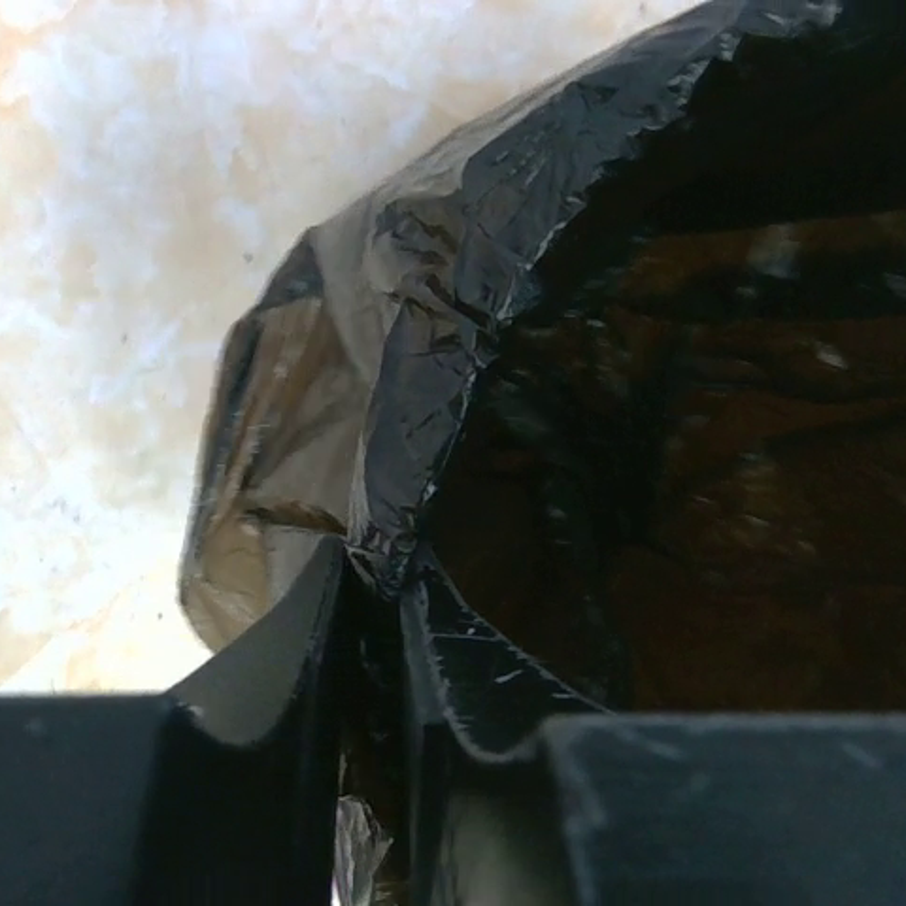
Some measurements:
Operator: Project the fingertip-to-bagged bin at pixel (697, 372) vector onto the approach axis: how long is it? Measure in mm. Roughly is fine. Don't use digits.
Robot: One hundred thirty-two millimetres
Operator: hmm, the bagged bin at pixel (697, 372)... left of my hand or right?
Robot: Right
